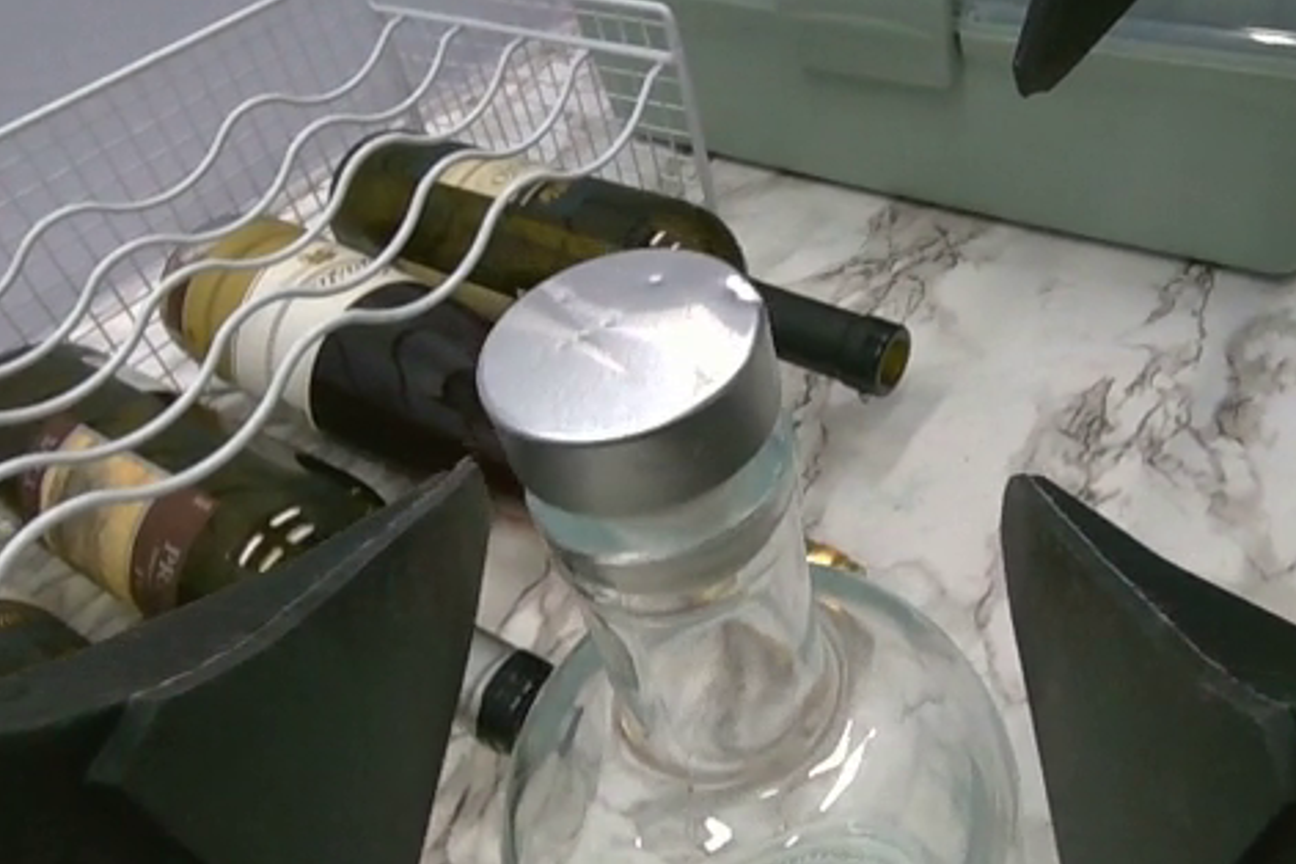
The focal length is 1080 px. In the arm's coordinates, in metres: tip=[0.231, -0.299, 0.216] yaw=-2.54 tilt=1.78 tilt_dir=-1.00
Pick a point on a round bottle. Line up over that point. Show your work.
Round bottle: pixel (766, 785)
Spot straight below the gripper: (741, 502)
Offset right in the picture ~ -0.002 m
Offset up in the picture ~ -0.020 m
Picture right, in the arm's axes = (cos(yaw), sin(yaw)) = (cos(-2.54), sin(-2.54)) = (-0.824, -0.566)
Picture up, in the arm's axes = (-sin(yaw), cos(yaw)) = (0.566, -0.824)
Move = offset right * picture right + offset up * picture up = -0.002 * (-0.824, -0.566) + (-0.020) * (0.566, -0.824) = (-0.010, 0.018) m
Target = tip + move = (0.231, -0.299) + (-0.010, 0.018) = (0.221, -0.281) m
Distance to move = sqrt((-0.010)**2 + 0.018**2) = 0.021 m
Lined up before moving (within 0.02 m)? 0.021 >= 0.02, so no
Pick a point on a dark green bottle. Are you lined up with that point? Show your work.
Dark green bottle: pixel (570, 221)
Spot straight below the gripper: (741, 502)
Offset right in the picture ~ -0.101 m
Offset up in the picture ~ 0.290 m
Picture right, in the arm's axes = (cos(yaw), sin(yaw)) = (cos(-2.54), sin(-2.54)) = (-0.824, -0.566)
Picture up, in the arm's axes = (-sin(yaw), cos(yaw)) = (0.566, -0.824)
Move = offset right * picture right + offset up * picture up = -0.101 * (-0.824, -0.566) + 0.290 * (0.566, -0.824) = (0.247, -0.182) m
Target = tip + move = (0.231, -0.299) + (0.247, -0.182) = (0.478, -0.481) m
Distance to move = sqrt(0.247**2 + (-0.182)**2) = 0.307 m
Lined up (within 0.02 m)? 0.307 >= 0.02, so no
